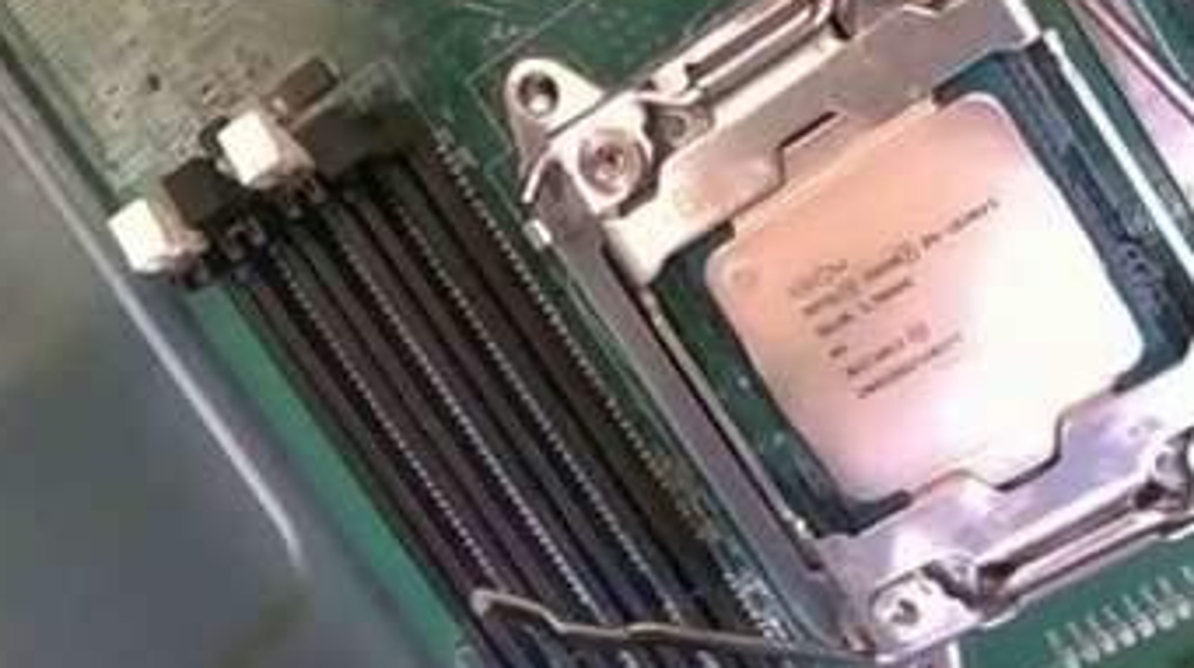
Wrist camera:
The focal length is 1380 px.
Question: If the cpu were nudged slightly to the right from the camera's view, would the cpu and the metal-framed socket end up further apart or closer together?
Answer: further apart

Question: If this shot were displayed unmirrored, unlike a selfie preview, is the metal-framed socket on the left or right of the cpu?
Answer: left

